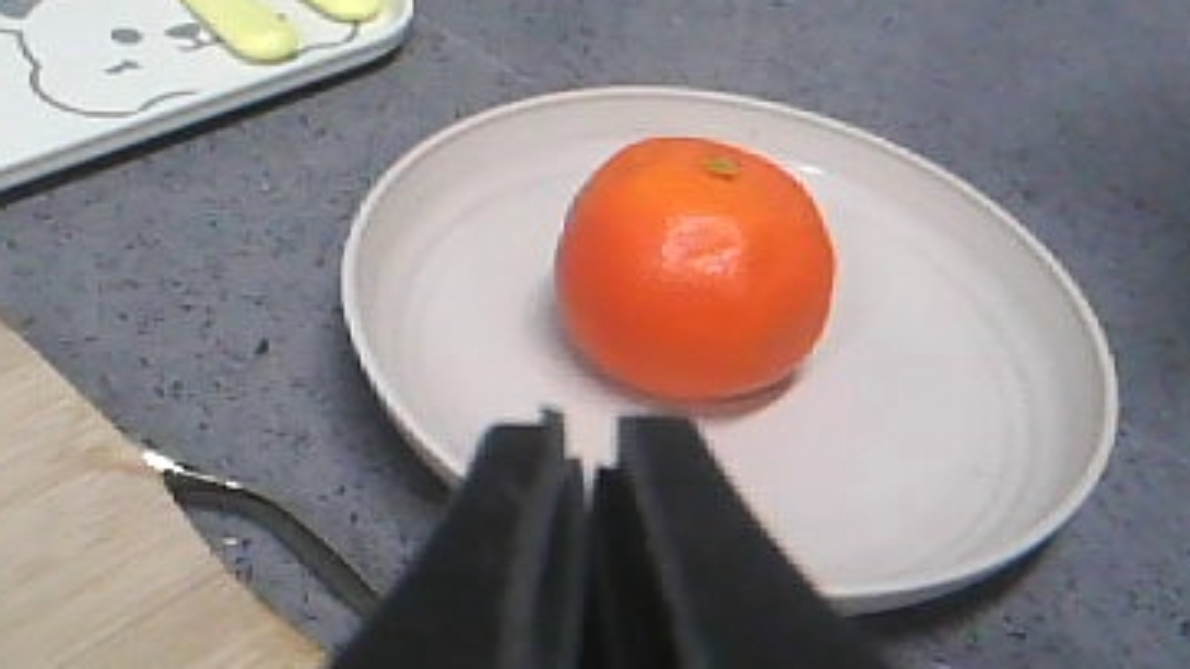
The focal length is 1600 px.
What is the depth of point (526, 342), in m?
0.432
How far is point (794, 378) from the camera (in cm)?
43.1
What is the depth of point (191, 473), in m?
0.369
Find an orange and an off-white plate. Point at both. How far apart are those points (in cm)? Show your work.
Orange: pixel (696, 263), depth ≈ 39.1 cm
Off-white plate: pixel (945, 427), depth ≈ 42.3 cm
Gap across the image ≈ 8.1 cm
Depth gap = 42.3 − 39.1 = 3.2 cm
Distance = √(gap across the image² + depth gap²) = √(8.1² + 3.2²) = 8.7 cm
